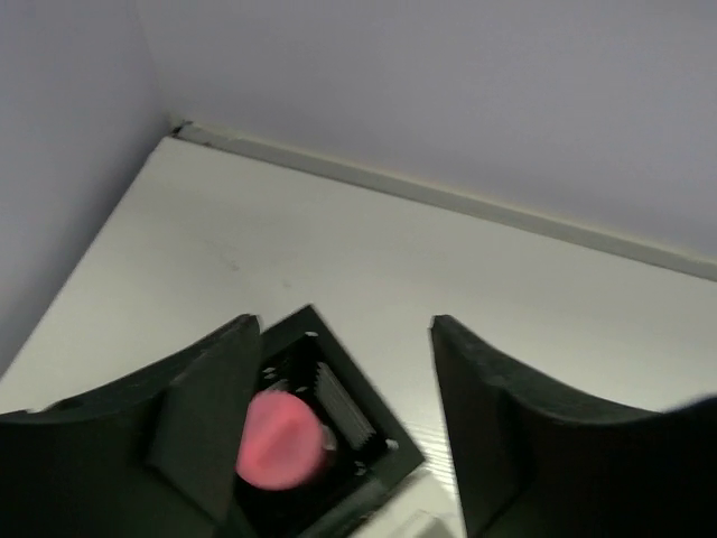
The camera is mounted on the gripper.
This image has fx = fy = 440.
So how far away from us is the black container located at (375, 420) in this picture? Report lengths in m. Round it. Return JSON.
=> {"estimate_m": 0.22}
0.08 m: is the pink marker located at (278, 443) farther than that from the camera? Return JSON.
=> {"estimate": true}
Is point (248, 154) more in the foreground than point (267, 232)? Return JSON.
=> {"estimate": false}
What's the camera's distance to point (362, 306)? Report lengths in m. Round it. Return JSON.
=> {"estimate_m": 0.40}
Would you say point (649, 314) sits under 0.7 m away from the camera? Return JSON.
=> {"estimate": true}
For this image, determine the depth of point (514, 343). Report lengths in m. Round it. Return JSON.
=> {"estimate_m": 0.40}
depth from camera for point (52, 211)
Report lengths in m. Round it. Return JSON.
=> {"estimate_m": 0.37}
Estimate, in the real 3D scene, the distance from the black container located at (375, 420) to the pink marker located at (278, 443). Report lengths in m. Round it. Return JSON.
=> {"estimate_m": 0.05}
